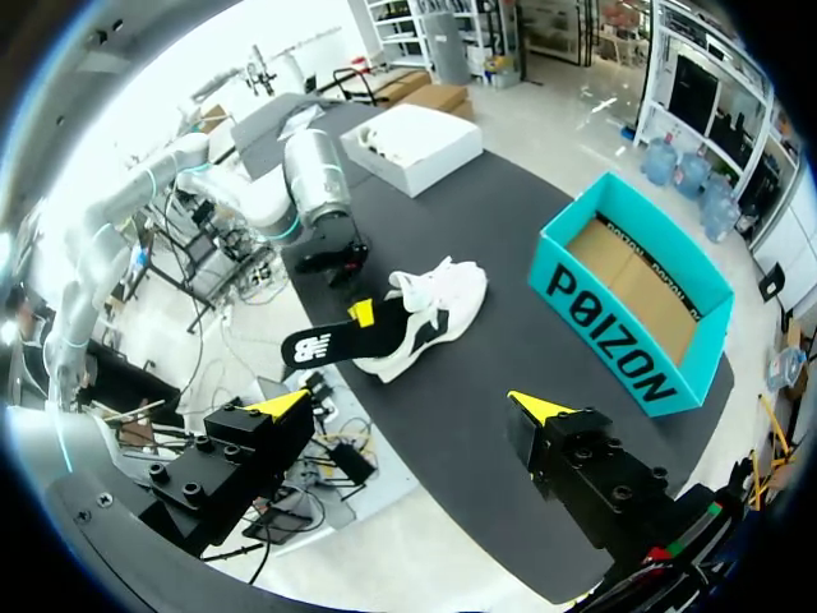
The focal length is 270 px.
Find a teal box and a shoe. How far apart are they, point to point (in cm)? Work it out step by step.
Teal box: pixel (566, 280), depth ≈ 39.7 cm
Shoe: pixel (443, 299), depth ≈ 45.7 cm
Offset across the image ≈ 20.5 cm
Depth offset = 45.7 − 39.7 = 6.0 cm
Distance = √(offset across the image² + depth offset²) = √(20.5² + 6.0²) = 21.4 cm
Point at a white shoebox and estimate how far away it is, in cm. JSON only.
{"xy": [412, 146], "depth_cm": 66.4}
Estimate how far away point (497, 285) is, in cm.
53.5
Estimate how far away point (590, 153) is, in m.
1.684
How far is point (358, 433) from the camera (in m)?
1.079
